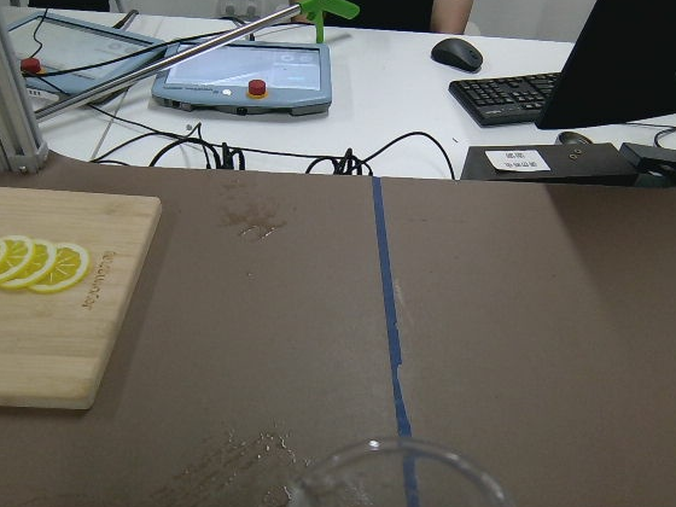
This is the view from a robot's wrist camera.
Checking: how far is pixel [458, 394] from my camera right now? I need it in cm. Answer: 45.4 cm
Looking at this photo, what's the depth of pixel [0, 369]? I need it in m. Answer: 0.420 m
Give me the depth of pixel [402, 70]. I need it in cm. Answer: 109.7 cm
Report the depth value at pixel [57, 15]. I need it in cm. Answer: 108.8 cm
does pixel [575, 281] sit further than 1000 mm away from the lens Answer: No
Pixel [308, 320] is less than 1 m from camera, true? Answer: Yes
